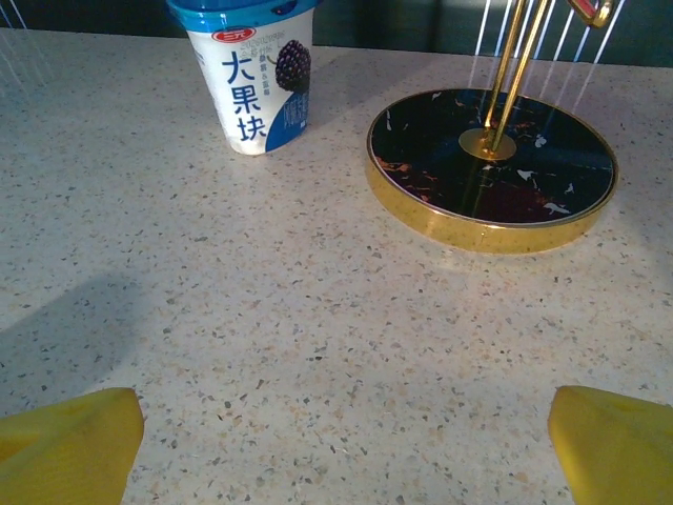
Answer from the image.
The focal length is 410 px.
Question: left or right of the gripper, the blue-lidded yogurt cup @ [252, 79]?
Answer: left

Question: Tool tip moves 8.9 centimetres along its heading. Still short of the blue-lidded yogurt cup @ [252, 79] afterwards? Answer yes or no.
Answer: yes

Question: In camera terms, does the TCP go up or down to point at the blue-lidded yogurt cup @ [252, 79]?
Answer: up

